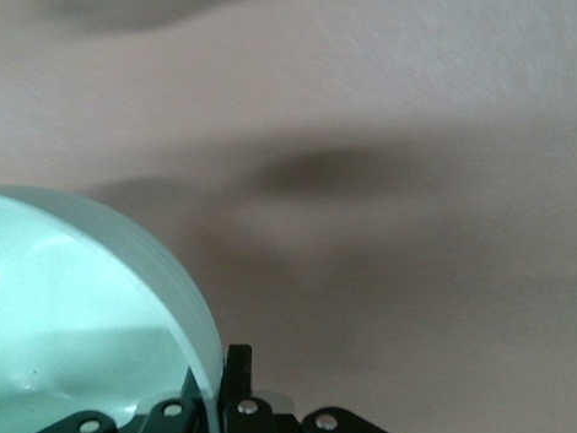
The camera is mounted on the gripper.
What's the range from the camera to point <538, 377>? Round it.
20 cm
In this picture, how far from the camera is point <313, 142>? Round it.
20 cm
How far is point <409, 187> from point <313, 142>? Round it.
4 cm
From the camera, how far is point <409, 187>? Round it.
20 cm
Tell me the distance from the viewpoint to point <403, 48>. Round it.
18 cm
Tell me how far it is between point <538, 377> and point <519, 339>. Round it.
2 cm
